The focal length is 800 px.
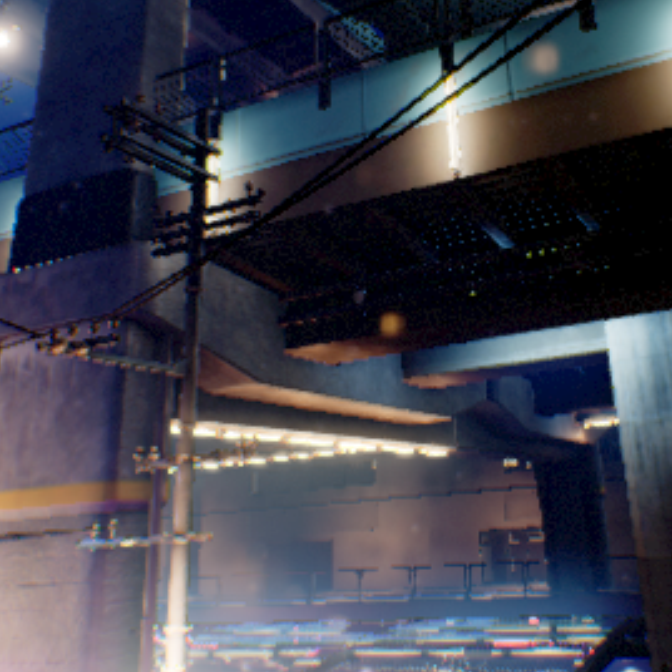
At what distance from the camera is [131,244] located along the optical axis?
50.5ft

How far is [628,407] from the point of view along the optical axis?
63.1 feet

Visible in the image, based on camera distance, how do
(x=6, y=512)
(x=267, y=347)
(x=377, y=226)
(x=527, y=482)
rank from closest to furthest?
(x=377, y=226)
(x=6, y=512)
(x=267, y=347)
(x=527, y=482)

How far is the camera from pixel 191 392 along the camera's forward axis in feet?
36.0

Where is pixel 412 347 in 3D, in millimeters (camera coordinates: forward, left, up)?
(18653, -1857, -157)

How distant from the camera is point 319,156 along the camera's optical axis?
14404mm

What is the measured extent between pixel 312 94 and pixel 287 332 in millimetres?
5777

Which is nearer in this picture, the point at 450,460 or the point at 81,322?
the point at 81,322

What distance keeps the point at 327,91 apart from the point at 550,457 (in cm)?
2691

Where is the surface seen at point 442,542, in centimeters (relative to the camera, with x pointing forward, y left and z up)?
(5630, -759, -1346)

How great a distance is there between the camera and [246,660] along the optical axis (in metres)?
38.3

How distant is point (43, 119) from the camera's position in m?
17.7

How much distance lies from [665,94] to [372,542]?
51291 millimetres

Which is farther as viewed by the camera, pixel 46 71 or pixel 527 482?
pixel 527 482

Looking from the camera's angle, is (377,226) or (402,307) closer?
(377,226)

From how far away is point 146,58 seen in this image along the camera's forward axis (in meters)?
16.7

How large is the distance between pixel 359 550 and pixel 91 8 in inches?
1885

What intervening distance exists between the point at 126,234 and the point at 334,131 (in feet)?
14.7

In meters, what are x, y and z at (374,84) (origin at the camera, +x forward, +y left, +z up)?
(13.97, -0.73, 4.57)

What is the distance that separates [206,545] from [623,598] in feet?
139

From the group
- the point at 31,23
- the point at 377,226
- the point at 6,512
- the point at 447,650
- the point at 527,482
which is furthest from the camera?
the point at 527,482

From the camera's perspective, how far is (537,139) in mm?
12088

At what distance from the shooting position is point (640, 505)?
18.8 meters
